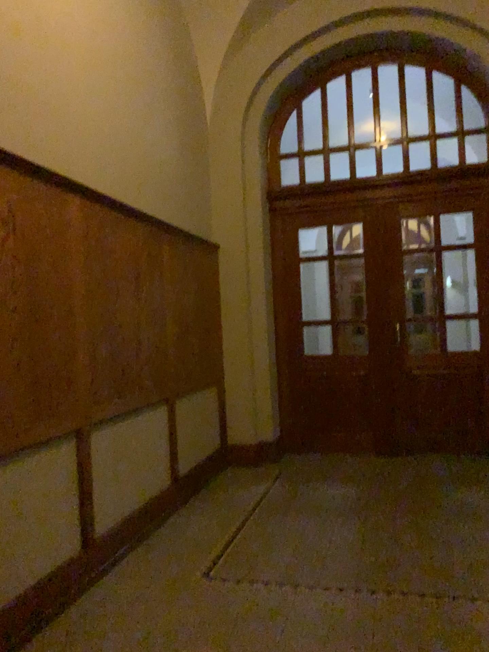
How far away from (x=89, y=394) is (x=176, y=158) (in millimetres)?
2494

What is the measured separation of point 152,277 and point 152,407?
957mm

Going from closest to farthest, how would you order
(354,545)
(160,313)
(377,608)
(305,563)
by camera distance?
(377,608), (305,563), (354,545), (160,313)

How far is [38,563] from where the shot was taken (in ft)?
8.80

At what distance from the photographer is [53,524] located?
9.20 ft

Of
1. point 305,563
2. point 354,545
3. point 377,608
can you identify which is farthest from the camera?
point 354,545

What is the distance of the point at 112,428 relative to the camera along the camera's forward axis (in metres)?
3.43

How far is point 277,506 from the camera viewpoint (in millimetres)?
4199

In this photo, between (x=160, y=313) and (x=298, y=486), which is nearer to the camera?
(x=160, y=313)

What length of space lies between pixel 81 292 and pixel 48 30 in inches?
56.4

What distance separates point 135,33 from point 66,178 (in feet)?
5.80

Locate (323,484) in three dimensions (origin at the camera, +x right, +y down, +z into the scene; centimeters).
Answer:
(70, 144, 476)

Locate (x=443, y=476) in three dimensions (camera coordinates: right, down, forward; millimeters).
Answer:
(1758, 1385, 4812)

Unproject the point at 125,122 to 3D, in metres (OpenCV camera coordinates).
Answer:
(-0.83, -1.38, 3.84)

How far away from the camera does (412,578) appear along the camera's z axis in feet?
9.71

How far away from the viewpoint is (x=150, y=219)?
4074 mm

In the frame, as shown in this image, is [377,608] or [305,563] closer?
[377,608]

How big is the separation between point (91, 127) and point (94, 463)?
2.04 m

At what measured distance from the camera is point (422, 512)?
3.96 m

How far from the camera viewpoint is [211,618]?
8.62 ft

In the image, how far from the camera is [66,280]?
297cm

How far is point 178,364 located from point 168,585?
1.83 meters
